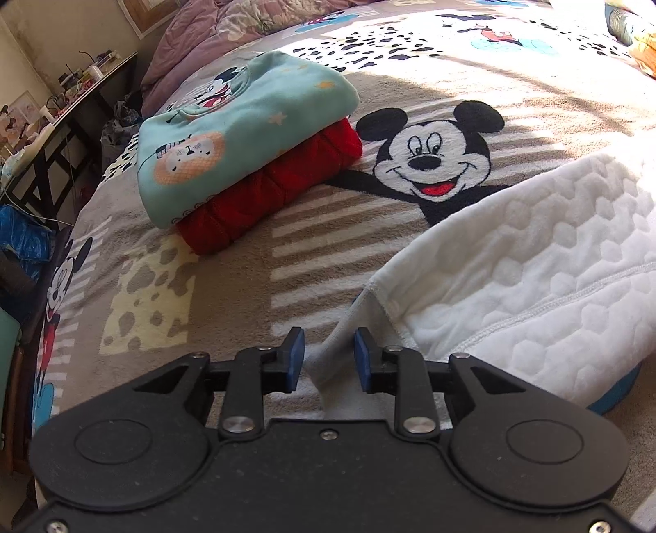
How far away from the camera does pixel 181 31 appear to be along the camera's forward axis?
911 mm

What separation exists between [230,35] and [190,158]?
1020 mm

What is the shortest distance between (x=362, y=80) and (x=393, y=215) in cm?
29.3

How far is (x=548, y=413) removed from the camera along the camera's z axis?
0.178ft

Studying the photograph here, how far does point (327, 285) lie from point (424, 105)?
25.8cm

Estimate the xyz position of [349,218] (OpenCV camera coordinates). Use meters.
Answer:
(0.016, -0.038, 0.255)

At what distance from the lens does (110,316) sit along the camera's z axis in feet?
0.95

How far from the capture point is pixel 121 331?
10.56 inches

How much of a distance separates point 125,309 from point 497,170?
16.10 inches

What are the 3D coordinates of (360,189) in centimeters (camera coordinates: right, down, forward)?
(2.8, -6.8, 27.3)

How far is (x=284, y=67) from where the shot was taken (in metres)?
0.28

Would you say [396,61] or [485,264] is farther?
[396,61]

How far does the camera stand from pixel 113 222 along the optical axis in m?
0.40

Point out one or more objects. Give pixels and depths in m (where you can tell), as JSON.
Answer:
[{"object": "folded teal Mickey garment", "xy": [238, 135], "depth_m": 0.228}, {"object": "cluttered dark table", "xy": [62, 123]}, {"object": "white quilted fleece garment", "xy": [533, 263], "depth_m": 0.160}, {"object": "Mickey Mouse blanket", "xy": [328, 230], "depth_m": 0.256}]

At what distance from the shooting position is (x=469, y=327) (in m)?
0.15

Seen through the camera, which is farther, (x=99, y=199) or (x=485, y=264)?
(x=99, y=199)

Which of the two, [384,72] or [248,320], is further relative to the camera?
[384,72]

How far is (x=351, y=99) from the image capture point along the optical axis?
241mm
